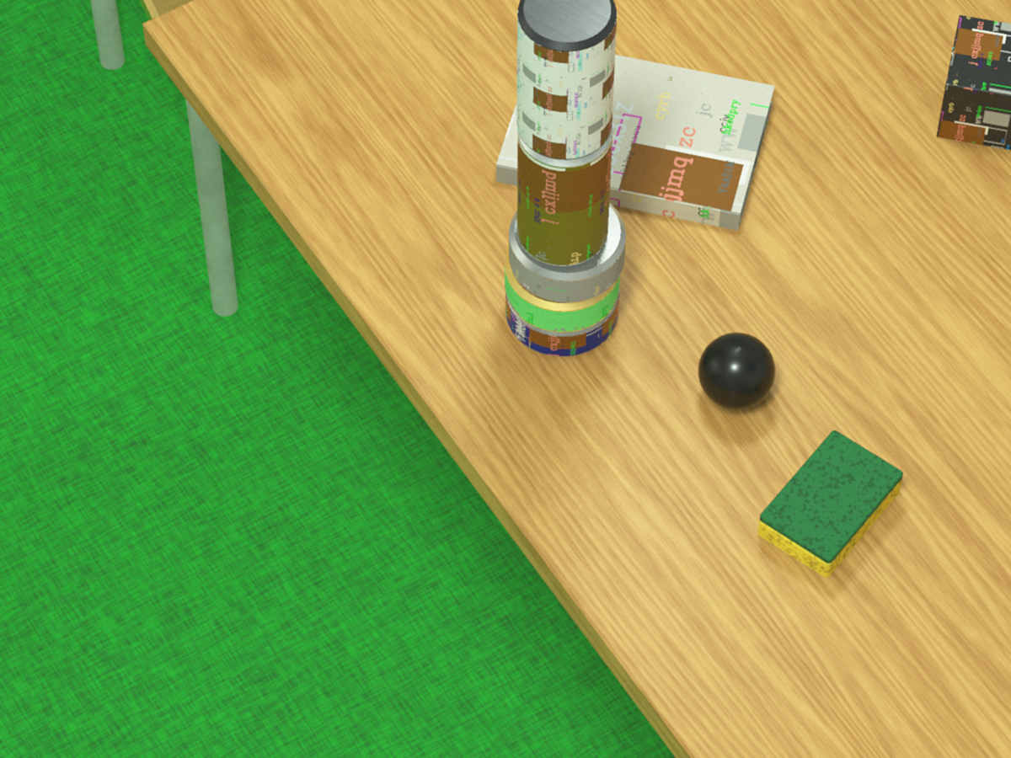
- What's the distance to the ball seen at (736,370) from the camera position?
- Approximately 7.5 ft.
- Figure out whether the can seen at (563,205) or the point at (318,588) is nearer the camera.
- The can seen at (563,205).
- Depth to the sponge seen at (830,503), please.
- Approximately 7.3 ft.
